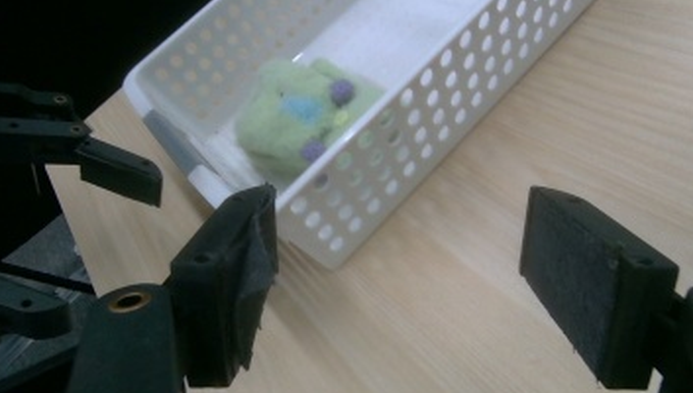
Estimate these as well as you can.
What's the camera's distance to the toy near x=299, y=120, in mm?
269 millimeters, roughly.
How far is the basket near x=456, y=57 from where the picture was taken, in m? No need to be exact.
The depth is 0.21 meters.
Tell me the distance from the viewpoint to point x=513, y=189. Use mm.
Looks like 237 millimeters.
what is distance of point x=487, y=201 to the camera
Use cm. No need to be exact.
24 centimeters from the camera.
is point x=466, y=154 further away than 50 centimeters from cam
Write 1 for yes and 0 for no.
0
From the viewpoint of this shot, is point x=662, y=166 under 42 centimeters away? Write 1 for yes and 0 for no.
1
